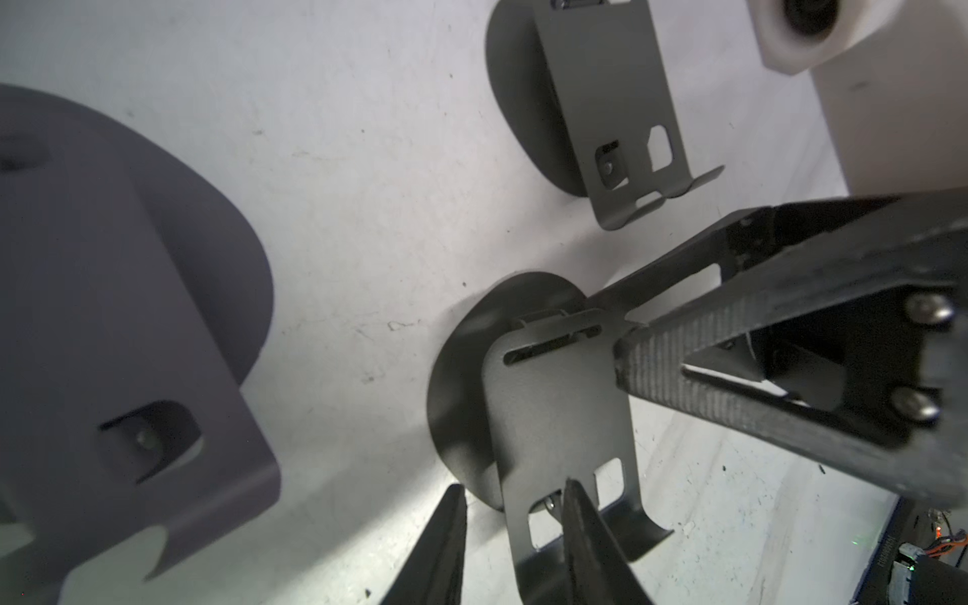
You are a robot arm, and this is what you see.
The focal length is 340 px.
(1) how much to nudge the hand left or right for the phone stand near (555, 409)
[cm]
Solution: Right: 1.8 cm.
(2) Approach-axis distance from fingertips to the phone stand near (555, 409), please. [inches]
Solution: Around 1.0 in.
